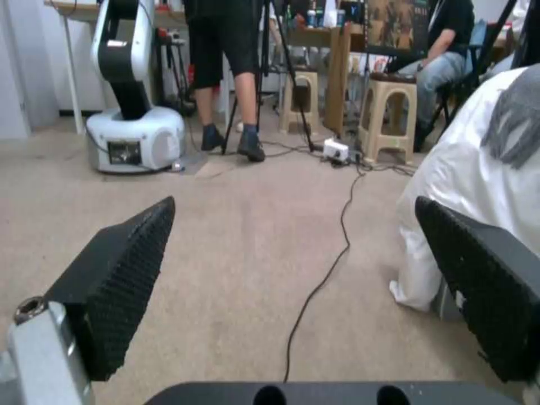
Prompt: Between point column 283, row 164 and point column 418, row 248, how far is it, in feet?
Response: Roughly 3.7 feet

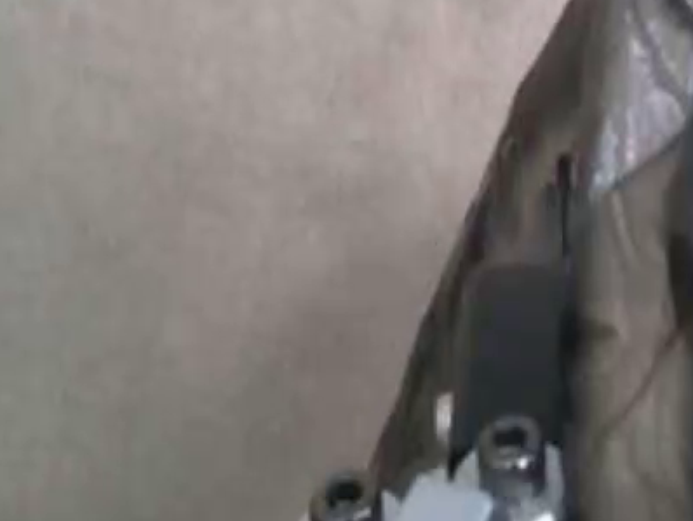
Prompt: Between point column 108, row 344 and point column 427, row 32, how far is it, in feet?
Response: Roughly 0.6 feet

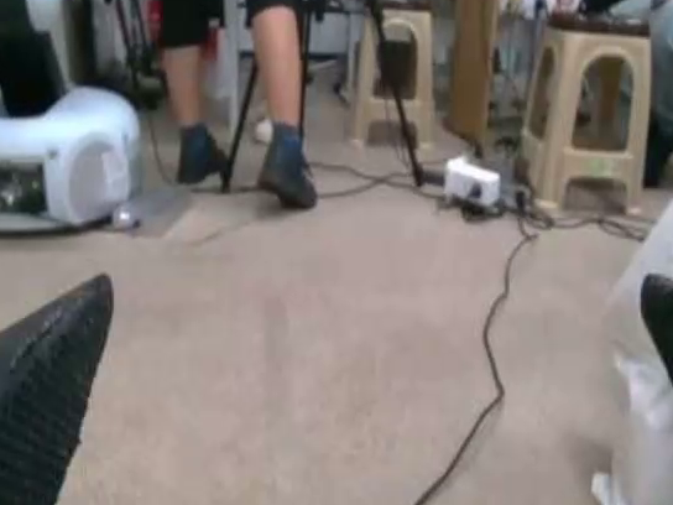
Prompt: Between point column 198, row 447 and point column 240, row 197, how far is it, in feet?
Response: Roughly 3.3 feet

